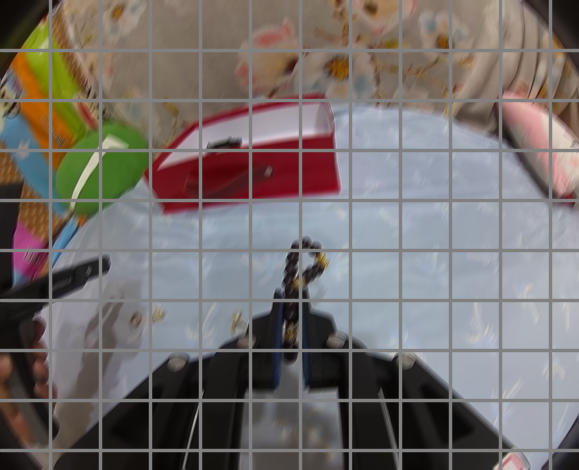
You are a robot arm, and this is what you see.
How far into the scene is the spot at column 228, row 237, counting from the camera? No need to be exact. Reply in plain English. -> From where the picture was taken, the spot at column 228, row 237 is about 28 cm away.
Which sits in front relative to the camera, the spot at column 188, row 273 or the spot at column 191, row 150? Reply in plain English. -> Out of the spot at column 188, row 273 and the spot at column 191, row 150, closest to the camera is the spot at column 188, row 273.
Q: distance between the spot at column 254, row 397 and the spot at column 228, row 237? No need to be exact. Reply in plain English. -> A straight line from the spot at column 254, row 397 to the spot at column 228, row 237 would be 20 cm long.
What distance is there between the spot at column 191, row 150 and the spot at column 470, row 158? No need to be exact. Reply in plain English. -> The estimated distance from the spot at column 470, row 158 to the spot at column 191, row 150 is 64 cm.
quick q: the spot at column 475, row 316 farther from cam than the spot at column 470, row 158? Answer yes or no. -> No
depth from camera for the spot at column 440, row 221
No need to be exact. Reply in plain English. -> The spot at column 440, row 221 sits 24 cm from the camera.
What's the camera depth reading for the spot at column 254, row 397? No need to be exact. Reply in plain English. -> As far as I can tell, the spot at column 254, row 397 is 15 cm from the camera.
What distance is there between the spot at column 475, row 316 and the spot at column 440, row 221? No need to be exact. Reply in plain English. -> The actual distance between the spot at column 475, row 316 and the spot at column 440, row 221 is close to 14 cm.
